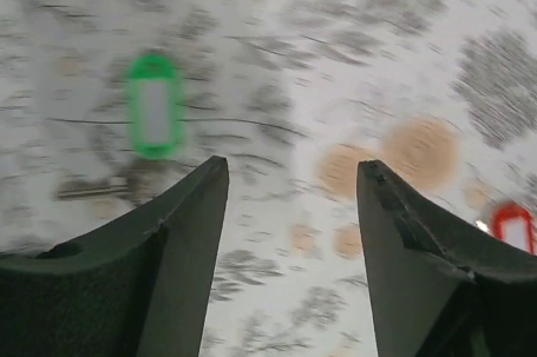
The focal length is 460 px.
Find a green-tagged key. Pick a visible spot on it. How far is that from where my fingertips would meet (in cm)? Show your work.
Where the fingertips would meet: at (289, 169), depth: about 14.9 cm
Green-tagged key: at (155, 93), depth: about 21.6 cm
Forward = object depth - fingertip depth = 21.6 - 14.9 = 6.7 cm
Right of the fingertips: about -6.5 cm
Down from the fingertips: about -2.7 cm
Distance = sqrt(forward^2 + right^2 + down^2) = sqrt(6.7^2 + (-6.5)^2 + (-2.7)^2) = 9.7 cm
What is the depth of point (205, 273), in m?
0.115
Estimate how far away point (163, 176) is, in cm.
22.1
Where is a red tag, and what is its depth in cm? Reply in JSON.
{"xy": [512, 220], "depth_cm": 25.5}
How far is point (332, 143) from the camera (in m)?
0.233
